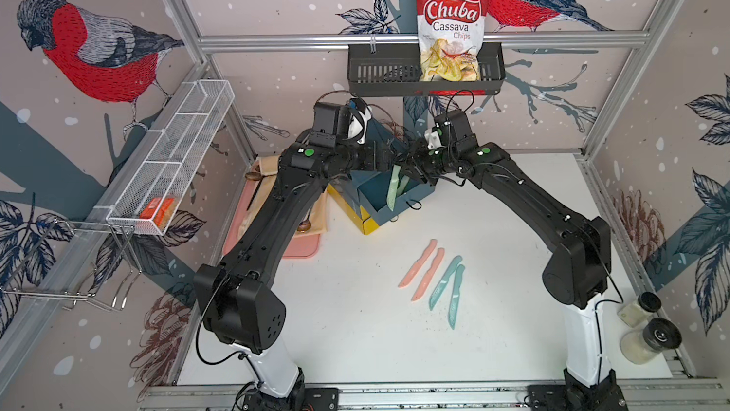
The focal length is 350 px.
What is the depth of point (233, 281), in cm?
47.5
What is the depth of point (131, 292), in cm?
63.7
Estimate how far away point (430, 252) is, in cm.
98.3
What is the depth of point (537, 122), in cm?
122.0
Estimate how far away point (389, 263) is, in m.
0.966
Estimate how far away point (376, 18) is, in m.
0.941
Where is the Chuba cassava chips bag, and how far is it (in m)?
(451, 15), 0.833 m
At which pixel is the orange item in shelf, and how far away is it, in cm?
(162, 216), 66.8 cm
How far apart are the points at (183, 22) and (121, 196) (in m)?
0.479
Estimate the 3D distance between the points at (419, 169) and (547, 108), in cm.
63.2
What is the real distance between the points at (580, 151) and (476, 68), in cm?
61.6
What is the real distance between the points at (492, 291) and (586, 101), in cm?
70.5
